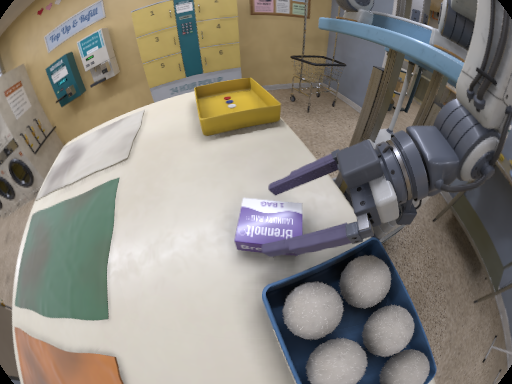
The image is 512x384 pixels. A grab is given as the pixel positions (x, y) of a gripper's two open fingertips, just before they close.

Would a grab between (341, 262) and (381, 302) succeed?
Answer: Yes

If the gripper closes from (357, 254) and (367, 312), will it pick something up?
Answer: Yes

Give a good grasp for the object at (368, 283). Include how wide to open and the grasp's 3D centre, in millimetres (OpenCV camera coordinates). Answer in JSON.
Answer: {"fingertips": [[358, 252], [366, 314]], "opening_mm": 78, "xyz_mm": [126, 107, 176]}

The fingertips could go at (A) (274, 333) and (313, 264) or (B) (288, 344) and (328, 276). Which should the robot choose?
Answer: B

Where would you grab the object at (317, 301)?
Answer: [[306, 275], [315, 348]]

